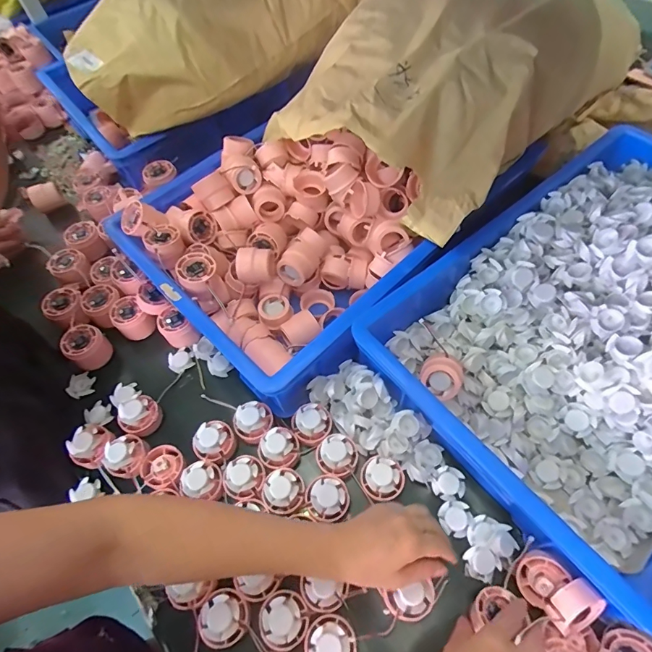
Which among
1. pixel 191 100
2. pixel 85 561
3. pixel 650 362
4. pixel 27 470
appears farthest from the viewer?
pixel 191 100

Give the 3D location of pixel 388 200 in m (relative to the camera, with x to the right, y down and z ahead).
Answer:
(0.098, -0.196, 0.647)

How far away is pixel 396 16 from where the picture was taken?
1.974 feet

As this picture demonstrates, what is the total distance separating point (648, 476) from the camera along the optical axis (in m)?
0.465

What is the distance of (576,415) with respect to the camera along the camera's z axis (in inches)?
19.92

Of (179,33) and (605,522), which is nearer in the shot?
(605,522)

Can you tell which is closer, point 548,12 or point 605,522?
point 605,522

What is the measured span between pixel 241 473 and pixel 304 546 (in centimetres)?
15.7

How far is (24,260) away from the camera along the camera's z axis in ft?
2.534

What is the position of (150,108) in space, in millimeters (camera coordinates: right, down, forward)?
(-308, -380, 727)

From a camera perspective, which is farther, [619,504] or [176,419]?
[176,419]

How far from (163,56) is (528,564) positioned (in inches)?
34.09

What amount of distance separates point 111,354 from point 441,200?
0.546 m

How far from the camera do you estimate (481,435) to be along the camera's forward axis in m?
0.530

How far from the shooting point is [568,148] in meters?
0.693

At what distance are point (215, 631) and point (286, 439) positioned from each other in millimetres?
212

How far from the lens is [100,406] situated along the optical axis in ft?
1.967

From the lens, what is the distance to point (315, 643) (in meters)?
0.425

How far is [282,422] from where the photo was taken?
22.39 inches

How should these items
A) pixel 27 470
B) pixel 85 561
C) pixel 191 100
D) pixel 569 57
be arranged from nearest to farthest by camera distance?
pixel 85 561
pixel 27 470
pixel 569 57
pixel 191 100

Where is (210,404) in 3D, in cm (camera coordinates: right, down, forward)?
(-18.1, 12.2, 64.3)

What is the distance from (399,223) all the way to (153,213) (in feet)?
1.249

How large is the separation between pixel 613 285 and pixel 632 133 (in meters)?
0.308
